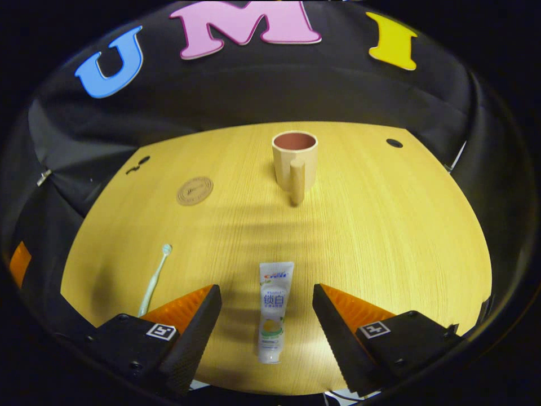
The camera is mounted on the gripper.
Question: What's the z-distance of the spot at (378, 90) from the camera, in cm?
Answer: Around 38.4 cm.

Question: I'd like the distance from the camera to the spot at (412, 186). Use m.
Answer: Around 0.319 m.

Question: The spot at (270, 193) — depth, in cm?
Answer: Around 35.2 cm.

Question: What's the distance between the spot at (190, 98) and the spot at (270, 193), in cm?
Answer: Around 43.8 cm.

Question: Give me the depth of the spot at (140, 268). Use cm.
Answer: Around 26.1 cm.

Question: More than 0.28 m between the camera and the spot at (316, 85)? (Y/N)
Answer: Y.

